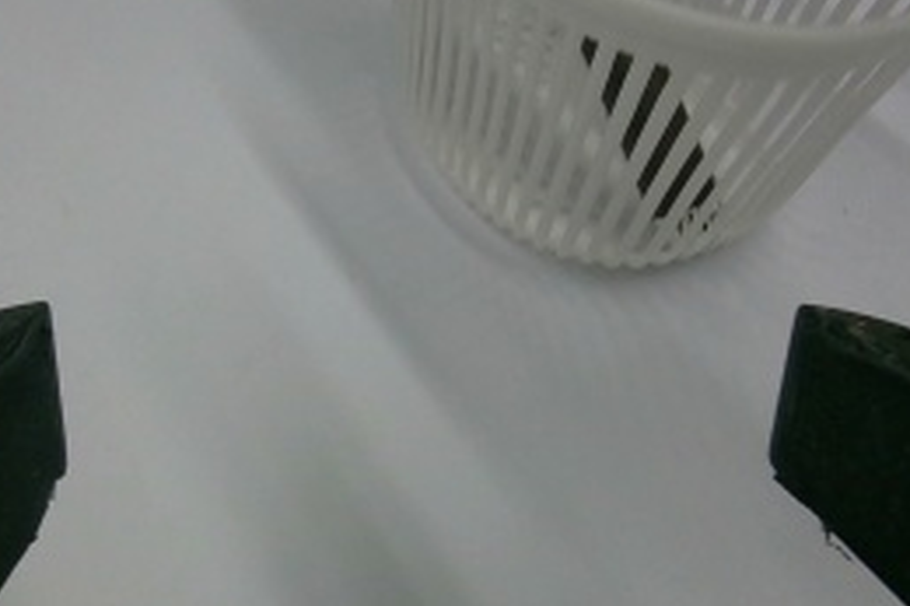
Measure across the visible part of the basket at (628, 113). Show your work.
Physical span ≈ 11.7 cm
Edge pixels: (404, 64), (908, 64)
Span in the image = 908 - 404 = 504 px
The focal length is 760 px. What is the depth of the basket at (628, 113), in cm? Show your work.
Depth = focal length × physical span / span in the image = 760 × 11.7 / 504 = 17.6 cm
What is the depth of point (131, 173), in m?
0.239
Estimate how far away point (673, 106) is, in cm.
15.4
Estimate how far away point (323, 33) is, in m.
0.269
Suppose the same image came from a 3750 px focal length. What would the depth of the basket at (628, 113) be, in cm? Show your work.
Depth = focal length × physical span / span in the image = 3750 × 11.7 / 504 = 87.1 cm
